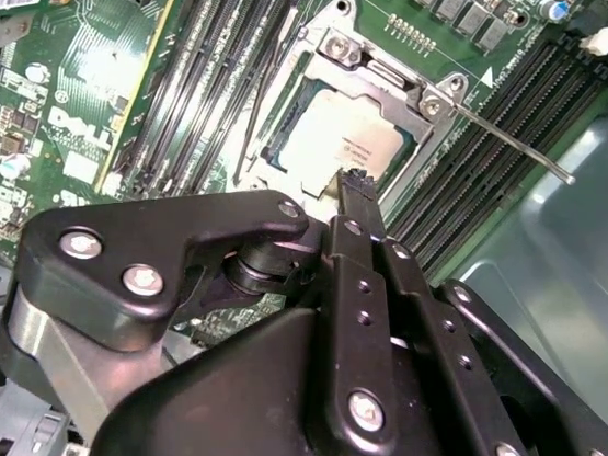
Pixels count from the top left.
Work out how far the cpu cover at (x=373, y=67) is from the camera's viewpoint.
Answer:
About 0.17 meters from the camera.
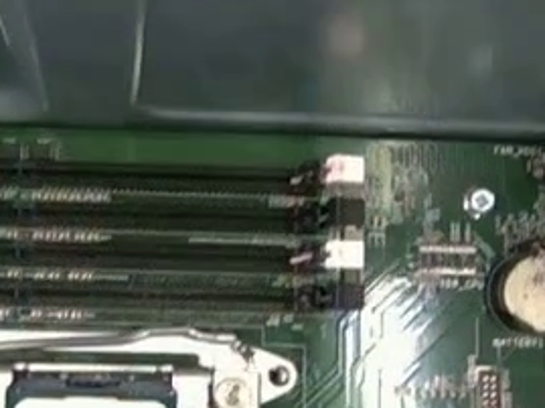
Work out how far the surface at (x=55, y=157) is from the camera's viewpoint.
Answer:
About 0.21 meters from the camera.
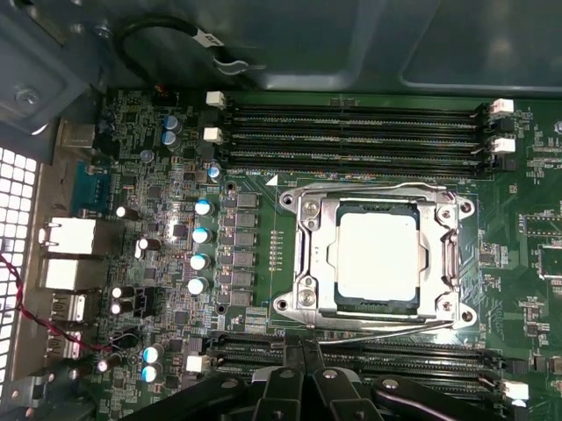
Work out how far the cover at (x=326, y=237) is from the camera's viewpoint.
Answer:
About 0.18 meters from the camera.
